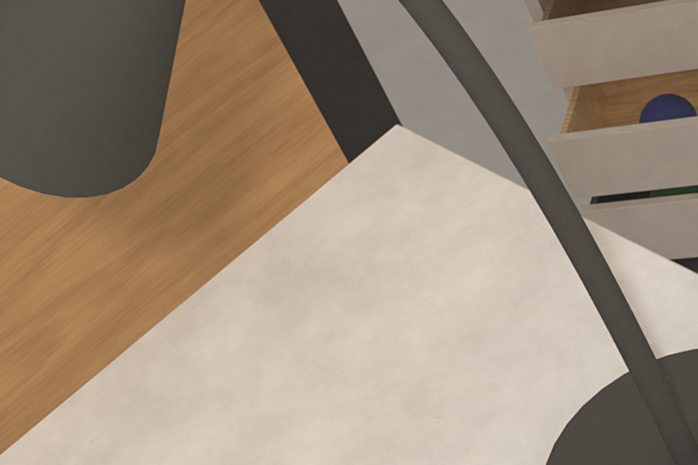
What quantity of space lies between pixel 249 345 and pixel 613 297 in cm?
31.6

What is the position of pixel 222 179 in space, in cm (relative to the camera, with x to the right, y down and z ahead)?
(-8.5, -3.6, 116.5)

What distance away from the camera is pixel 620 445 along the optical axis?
0.76 meters

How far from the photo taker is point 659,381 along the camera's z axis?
2.319ft

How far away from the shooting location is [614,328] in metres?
0.69

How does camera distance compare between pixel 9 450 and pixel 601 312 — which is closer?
pixel 601 312

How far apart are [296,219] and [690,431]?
34.8cm

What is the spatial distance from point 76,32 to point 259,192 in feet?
1.94

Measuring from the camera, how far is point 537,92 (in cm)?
243.8

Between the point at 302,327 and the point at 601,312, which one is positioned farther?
the point at 302,327

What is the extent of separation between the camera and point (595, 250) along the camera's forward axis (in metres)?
0.67

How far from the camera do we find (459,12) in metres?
2.67

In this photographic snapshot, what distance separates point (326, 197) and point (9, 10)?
433 millimetres

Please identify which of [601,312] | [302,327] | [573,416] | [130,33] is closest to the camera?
[130,33]

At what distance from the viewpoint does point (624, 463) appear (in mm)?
753

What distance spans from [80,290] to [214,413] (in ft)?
0.80

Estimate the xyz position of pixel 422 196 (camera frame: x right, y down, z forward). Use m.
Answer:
(0.041, -0.020, 0.983)

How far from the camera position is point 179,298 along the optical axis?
117.9 cm

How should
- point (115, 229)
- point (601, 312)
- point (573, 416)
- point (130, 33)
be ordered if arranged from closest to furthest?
point (130, 33)
point (601, 312)
point (573, 416)
point (115, 229)

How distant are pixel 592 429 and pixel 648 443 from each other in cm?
3.0

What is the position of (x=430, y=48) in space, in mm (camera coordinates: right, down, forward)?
(123, -278, 2636)

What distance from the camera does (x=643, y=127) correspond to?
6.319ft
